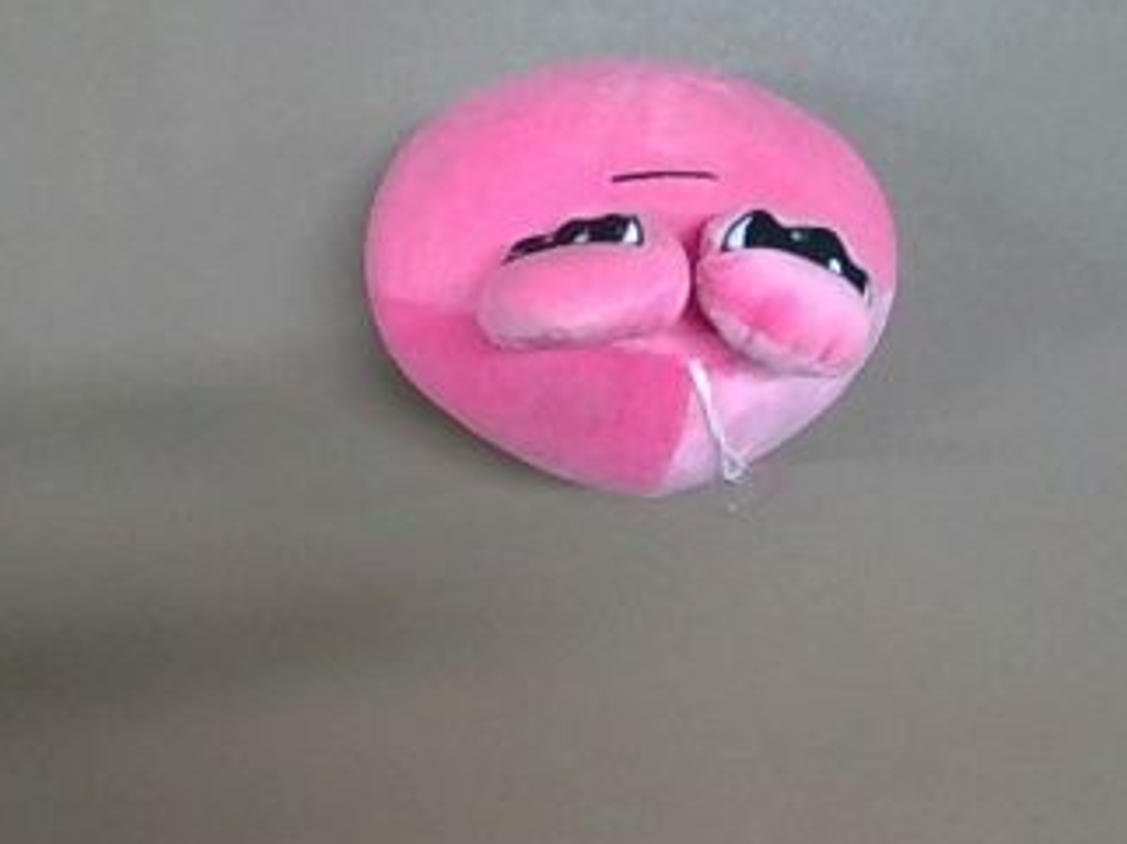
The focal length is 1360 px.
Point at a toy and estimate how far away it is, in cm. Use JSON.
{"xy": [631, 267], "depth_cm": 37.6}
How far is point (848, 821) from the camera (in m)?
0.616
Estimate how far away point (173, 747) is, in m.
0.619
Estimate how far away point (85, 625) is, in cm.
60.6
